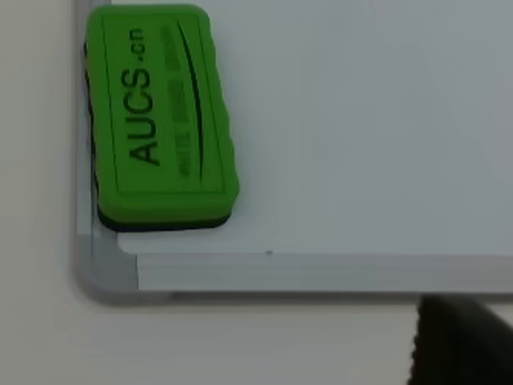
Prompt: What's the eraser's width? [cm] Leave out the unit.
Response: 5.8

Prompt: How far back from the lens is the eraser? [cm] Leave out the unit.
Response: 38.4

